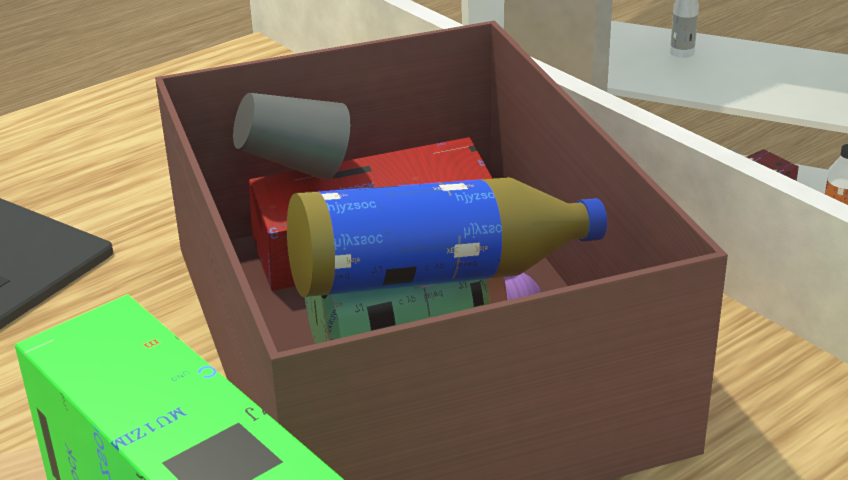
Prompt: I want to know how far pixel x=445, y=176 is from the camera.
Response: 44.2 in

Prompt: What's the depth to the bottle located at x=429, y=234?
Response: 34.3 in

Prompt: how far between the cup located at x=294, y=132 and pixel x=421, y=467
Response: 12.9 in

